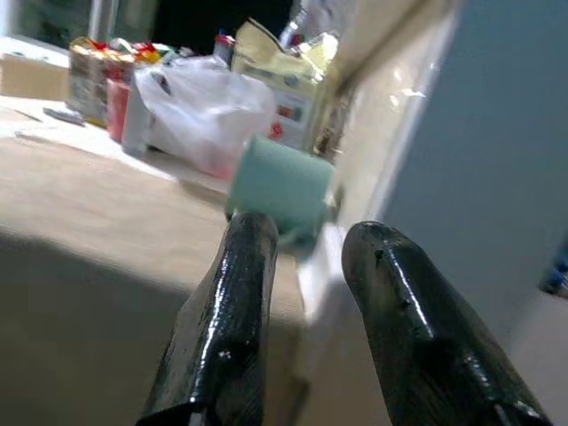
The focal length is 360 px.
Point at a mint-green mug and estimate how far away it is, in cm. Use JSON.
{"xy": [280, 182], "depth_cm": 31.0}
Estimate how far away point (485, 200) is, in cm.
19.7
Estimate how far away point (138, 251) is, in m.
0.24
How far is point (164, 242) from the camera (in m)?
0.26
